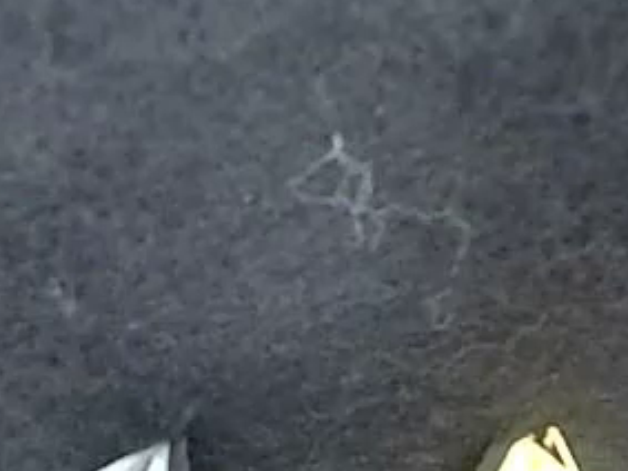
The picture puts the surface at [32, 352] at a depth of 10 cm.
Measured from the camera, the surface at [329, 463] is 11 cm away.
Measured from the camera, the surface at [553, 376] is 11 cm away.
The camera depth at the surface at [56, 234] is 10 cm.
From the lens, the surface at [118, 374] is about 10 cm away.
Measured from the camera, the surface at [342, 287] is 10 cm away.
